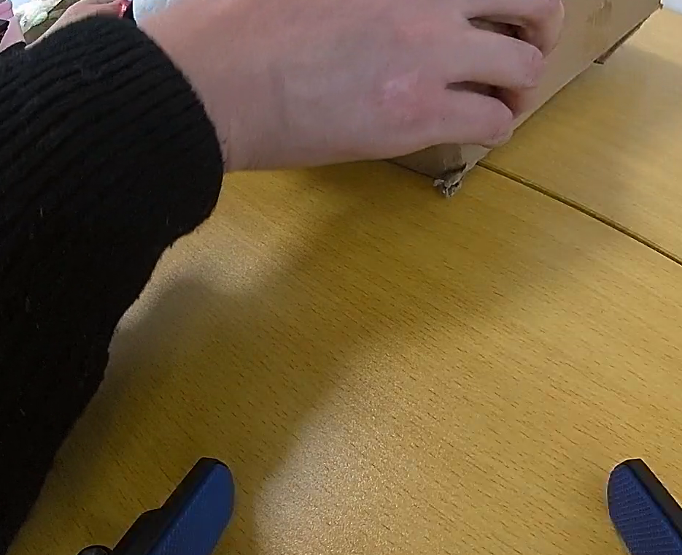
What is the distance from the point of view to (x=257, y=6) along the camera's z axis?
0.10 m

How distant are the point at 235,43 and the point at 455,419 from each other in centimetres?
12.0

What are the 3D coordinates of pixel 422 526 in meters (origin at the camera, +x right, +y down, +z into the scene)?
(0.020, 0.064, 0.103)

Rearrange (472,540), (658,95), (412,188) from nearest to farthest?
(472,540)
(412,188)
(658,95)

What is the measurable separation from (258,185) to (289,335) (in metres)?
0.09

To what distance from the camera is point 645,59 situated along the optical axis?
12.20 inches

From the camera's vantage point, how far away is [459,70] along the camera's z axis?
4.71 inches

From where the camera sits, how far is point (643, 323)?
5.20 inches

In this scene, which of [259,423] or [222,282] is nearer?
[259,423]

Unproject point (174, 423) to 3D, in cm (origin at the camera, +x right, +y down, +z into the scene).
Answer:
(-5.6, 4.6, 13.6)

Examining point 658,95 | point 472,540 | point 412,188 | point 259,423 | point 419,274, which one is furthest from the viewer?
point 658,95

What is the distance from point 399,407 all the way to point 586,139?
18.6 centimetres

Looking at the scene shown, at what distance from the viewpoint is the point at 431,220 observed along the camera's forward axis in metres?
0.18

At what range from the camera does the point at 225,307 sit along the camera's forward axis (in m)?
0.17

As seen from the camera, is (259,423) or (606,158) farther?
(606,158)

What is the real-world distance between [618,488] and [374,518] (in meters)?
0.07

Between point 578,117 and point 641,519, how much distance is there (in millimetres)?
233

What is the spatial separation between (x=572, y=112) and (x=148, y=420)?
0.27m

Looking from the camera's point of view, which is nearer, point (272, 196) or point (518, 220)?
point (518, 220)

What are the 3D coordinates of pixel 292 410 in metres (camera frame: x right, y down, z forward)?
(-0.015, 0.040, 0.133)

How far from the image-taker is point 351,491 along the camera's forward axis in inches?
4.45

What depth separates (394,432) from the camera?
4.85 inches

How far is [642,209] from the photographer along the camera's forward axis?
17.2 cm
